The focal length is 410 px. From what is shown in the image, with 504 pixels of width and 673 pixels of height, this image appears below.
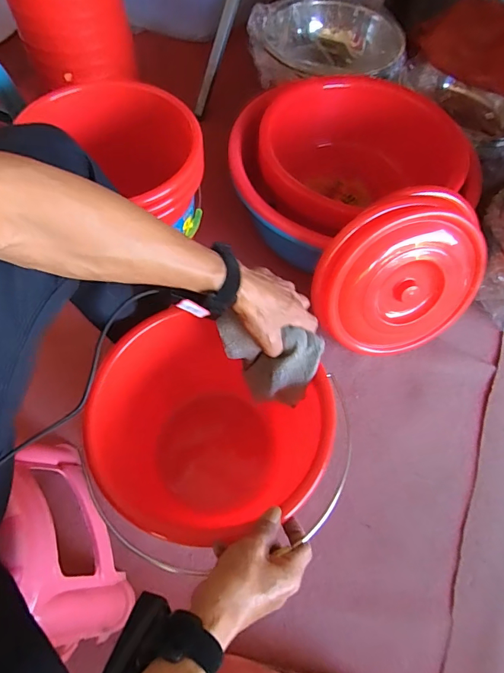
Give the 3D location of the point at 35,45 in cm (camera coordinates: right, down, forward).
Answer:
(-53.6, -71.8, 100.8)

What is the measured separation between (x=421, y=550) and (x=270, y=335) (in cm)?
48.2

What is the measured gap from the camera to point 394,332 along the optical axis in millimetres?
798

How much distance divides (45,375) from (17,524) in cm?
35.9

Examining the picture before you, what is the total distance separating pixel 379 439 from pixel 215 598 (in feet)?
1.59

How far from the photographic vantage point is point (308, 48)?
3.955ft

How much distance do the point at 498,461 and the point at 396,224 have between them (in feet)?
1.59

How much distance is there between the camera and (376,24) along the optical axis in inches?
44.34

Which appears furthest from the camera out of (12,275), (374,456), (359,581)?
(374,456)

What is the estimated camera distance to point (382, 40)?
114.8 cm

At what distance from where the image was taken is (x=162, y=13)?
1.29m

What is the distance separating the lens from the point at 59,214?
29.8 centimetres

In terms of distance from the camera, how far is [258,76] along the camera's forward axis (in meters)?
1.10

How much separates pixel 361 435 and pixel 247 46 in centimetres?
113.5

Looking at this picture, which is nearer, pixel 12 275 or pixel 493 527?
pixel 12 275

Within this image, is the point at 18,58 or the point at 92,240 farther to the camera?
the point at 18,58

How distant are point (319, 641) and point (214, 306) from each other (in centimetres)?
53.7

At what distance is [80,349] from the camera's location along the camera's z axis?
0.77 m

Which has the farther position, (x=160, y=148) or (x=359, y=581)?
(x=160, y=148)

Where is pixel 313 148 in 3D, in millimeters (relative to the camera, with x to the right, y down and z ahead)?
(149, -457, 993)

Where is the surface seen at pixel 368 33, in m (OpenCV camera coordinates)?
(0.327, -0.849, 1.143)

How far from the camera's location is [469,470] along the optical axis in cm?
73.1

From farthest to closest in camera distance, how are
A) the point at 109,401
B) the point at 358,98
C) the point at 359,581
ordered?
the point at 358,98, the point at 359,581, the point at 109,401
